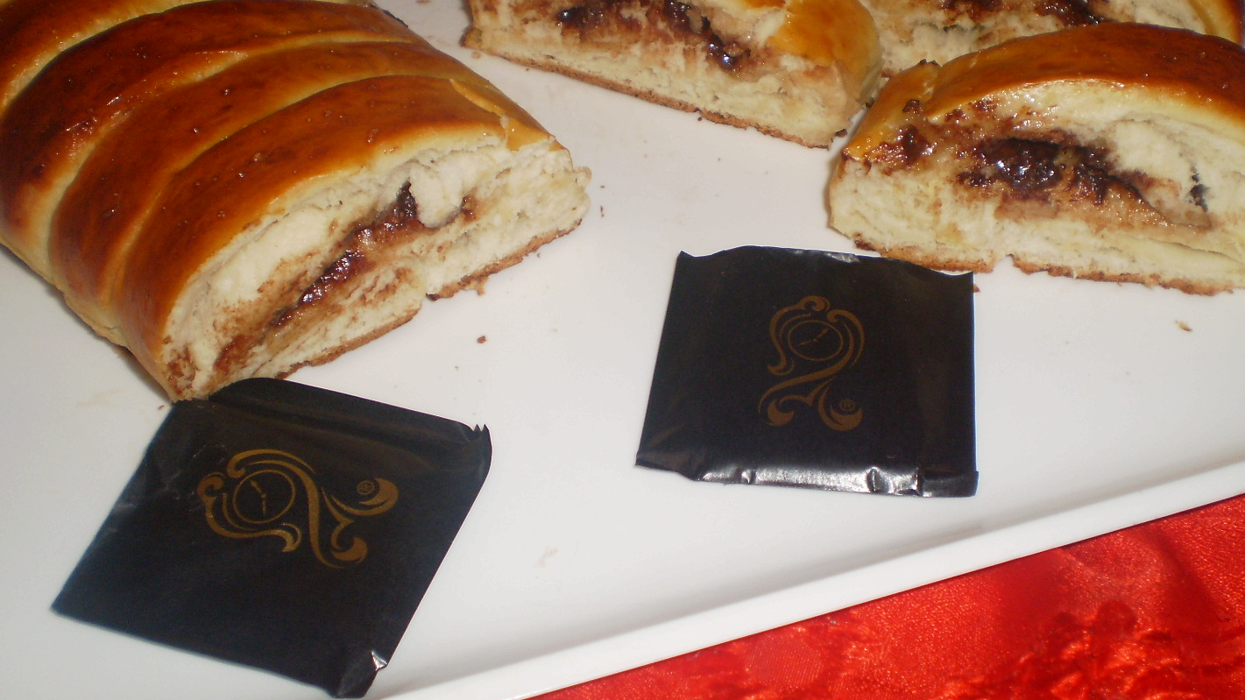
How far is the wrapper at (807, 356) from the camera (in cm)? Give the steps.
Opposite edges: (654, 371), (974, 371)
Physical size ≈ 5.6 cm
Size in the image = 974 − 654 = 320 px
Focal length ≈ 1460 px
Depth = focal length × physical size / size in the image = 1460 × 5.6 / 320 = 25.5 cm
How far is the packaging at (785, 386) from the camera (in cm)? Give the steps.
Opposite edges: (653, 371), (973, 371)
Physical size ≈ 5.6 cm
Size in the image = 973 − 653 = 320 px
Depth = focal length × physical size / size in the image = 1460 × 5.6 / 320 = 25.5 cm
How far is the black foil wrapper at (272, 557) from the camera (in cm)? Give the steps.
Opposite edges: (55, 609), (487, 433)
Physical size ≈ 7.5 cm
Size in the image = √((487 − 55)² + (609 − 433)²) = 466 px
Depth = focal length × physical size / size in the image = 1460 × 7.5 / 466 = 23.5 cm
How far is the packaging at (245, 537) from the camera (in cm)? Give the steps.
Opposite edges: (55, 608), (488, 436)
Physical size ≈ 7.5 cm
Size in the image = √((488 − 55)² + (608 − 436)²) = 466 px
Depth = focal length × physical size / size in the image = 1460 × 7.5 / 466 = 23.5 cm
